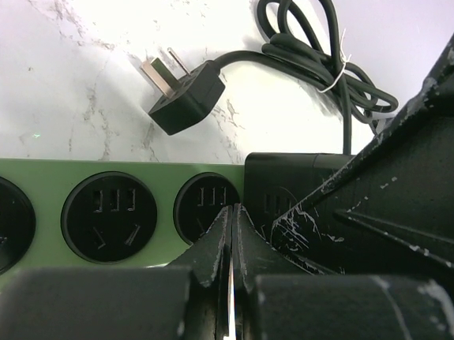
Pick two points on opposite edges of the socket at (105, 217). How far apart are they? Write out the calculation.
Actual span ~ 3.6 cm
Edge pixels: (61, 217), (156, 217)
Span in pixels = 156 - 61 = 95 px
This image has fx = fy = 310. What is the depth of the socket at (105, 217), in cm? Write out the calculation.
Depth = focal length * actual span / span in pixels = 310 * 3.6 / 95 = 11.7 cm
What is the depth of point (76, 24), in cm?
15.0
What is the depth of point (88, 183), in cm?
11.6
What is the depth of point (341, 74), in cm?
26.2
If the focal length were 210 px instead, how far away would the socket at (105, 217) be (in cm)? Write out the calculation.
Depth = focal length * actual span / span in pixels = 210 * 3.6 / 95 = 8.0 cm
